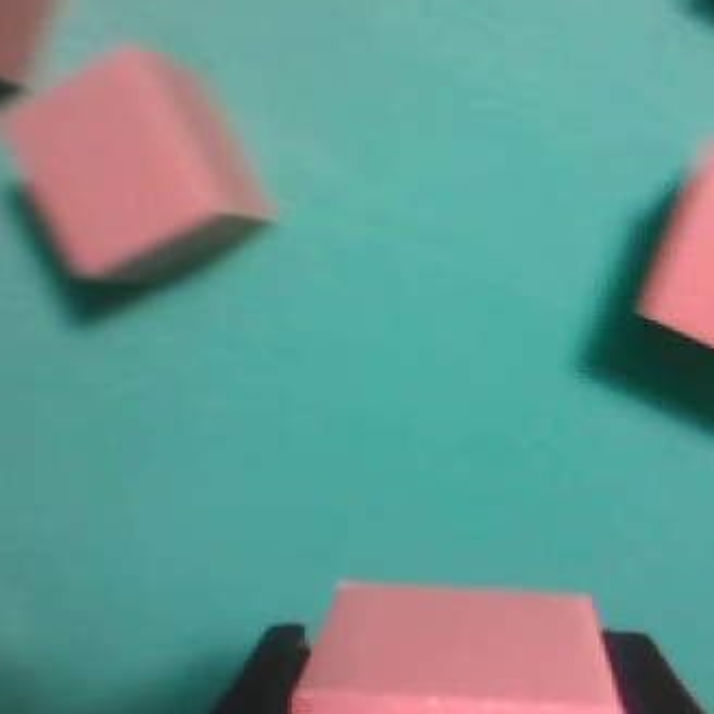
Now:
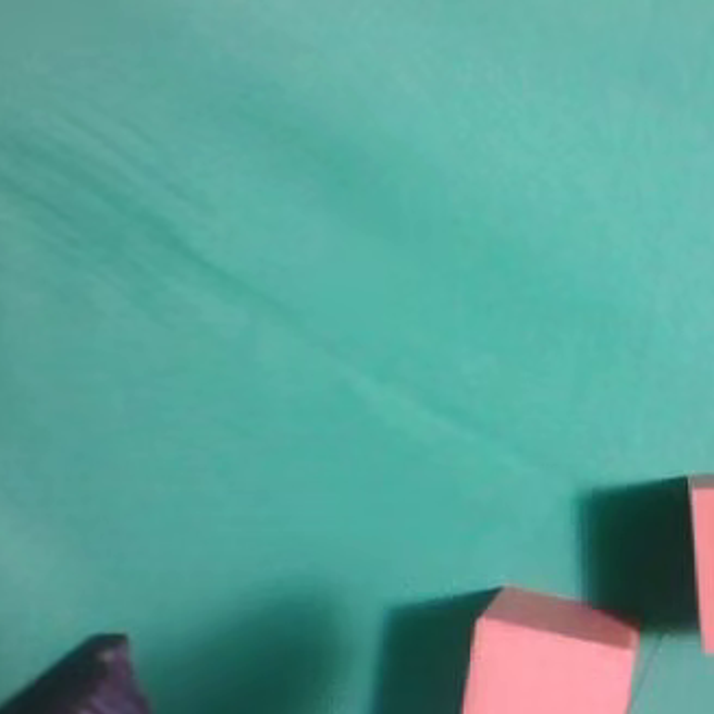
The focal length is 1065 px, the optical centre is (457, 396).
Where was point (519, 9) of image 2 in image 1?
out of view
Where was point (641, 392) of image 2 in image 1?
out of view
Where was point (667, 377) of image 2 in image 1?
out of view
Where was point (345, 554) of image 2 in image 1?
out of view
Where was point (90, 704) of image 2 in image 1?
on the gripper
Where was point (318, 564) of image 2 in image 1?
out of view
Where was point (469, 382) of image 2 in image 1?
out of view
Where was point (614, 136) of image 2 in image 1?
out of view
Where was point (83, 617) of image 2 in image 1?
out of view
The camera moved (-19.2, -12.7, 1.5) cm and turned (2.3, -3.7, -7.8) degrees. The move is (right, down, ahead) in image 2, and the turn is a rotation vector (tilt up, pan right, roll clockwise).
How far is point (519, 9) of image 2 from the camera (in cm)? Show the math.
In image 1: out of view, so can't triangulate
Depth by eye: about 23.2 cm
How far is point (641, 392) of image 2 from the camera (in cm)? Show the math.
In image 1: out of view, so can't triangulate
Depth by eye: about 22.3 cm
